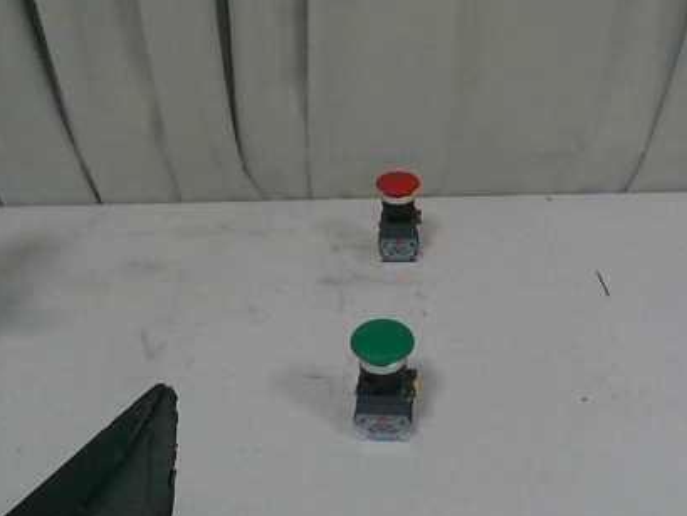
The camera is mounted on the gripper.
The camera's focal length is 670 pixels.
1. Guess how far the spot at [570, 115] is from the lens.
0.62 meters
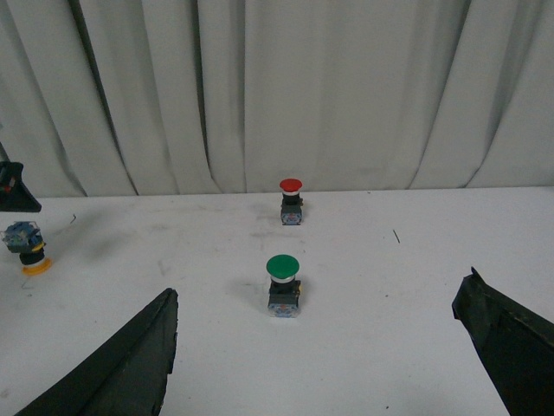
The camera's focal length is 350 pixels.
2. Guess how far the spot at [537, 78] is from the lens.
0.55 meters
